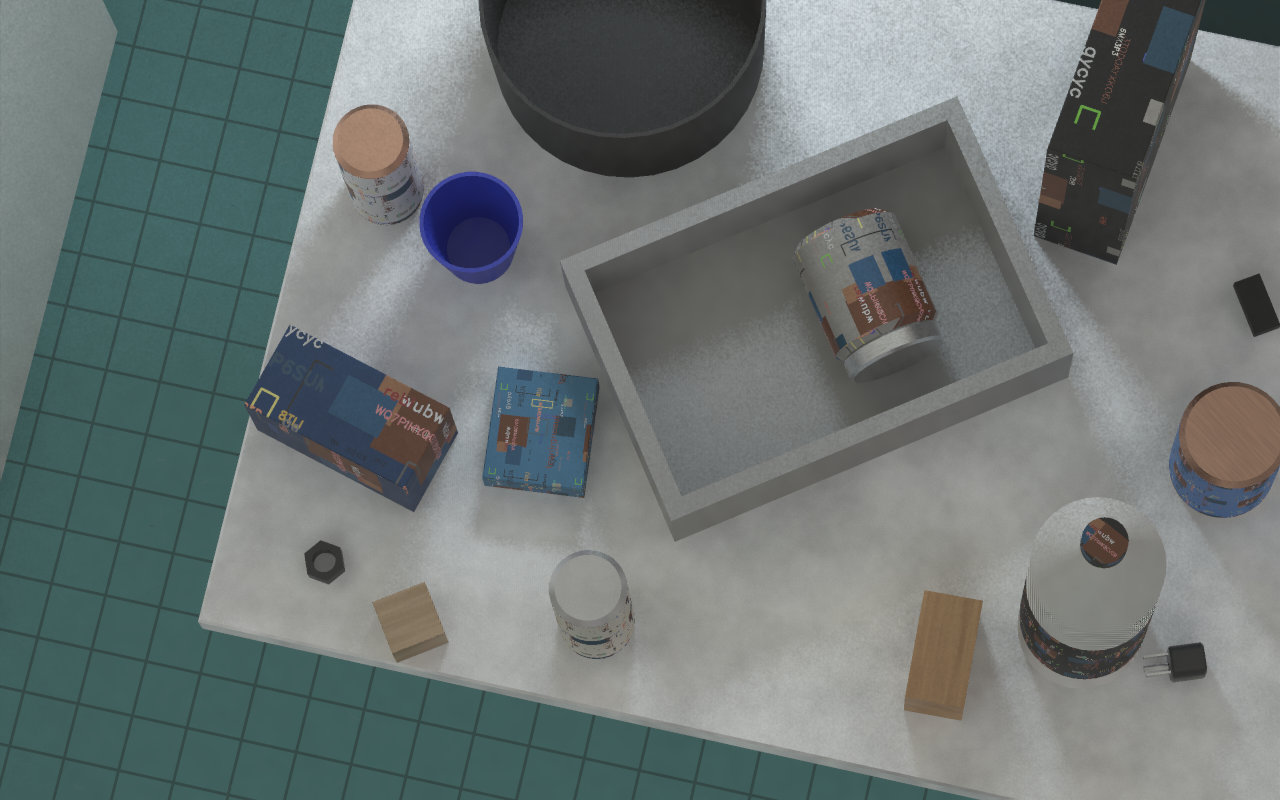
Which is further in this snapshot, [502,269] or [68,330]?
[68,330]

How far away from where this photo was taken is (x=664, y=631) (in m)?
3.440

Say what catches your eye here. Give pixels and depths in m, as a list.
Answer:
- box (541, 432): 3.446 m

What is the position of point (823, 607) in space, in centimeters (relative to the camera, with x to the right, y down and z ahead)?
(12.8, 14.5, 344.0)

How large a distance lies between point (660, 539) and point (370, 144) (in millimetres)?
345

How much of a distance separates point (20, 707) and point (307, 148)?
0.534 m

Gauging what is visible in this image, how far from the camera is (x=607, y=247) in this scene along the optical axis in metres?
3.425

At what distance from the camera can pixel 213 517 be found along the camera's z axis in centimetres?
414.7

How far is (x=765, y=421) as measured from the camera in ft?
11.376

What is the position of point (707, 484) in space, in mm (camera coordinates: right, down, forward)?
(47, 59, 3459)

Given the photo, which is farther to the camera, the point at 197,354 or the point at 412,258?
the point at 197,354

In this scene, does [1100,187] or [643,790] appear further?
[643,790]

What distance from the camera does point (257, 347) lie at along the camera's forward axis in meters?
4.178

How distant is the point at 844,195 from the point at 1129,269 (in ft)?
0.682

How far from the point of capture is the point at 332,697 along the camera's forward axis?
411.0 cm

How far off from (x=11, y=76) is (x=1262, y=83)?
1.007m

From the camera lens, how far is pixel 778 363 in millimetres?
3476

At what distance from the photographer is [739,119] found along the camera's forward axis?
3.515m
